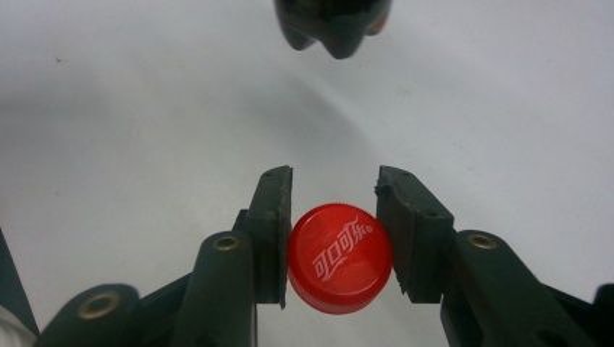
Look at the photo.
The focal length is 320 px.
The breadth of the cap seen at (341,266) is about 2.6 centimeters.
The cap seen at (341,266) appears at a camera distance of 7.6 centimeters.
